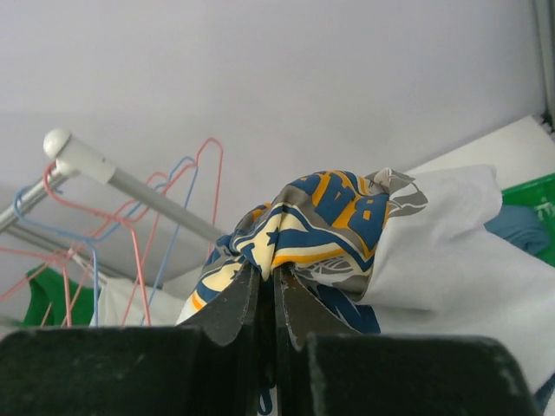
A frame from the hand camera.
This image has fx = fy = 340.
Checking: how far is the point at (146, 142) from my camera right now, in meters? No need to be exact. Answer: 0.71 m
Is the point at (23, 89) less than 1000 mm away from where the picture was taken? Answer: Yep
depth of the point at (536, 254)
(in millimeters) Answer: 529 mm
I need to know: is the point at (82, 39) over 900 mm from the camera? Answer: Nope
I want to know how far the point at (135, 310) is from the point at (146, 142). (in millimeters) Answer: 367 mm
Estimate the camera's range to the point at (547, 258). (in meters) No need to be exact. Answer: 0.52 m
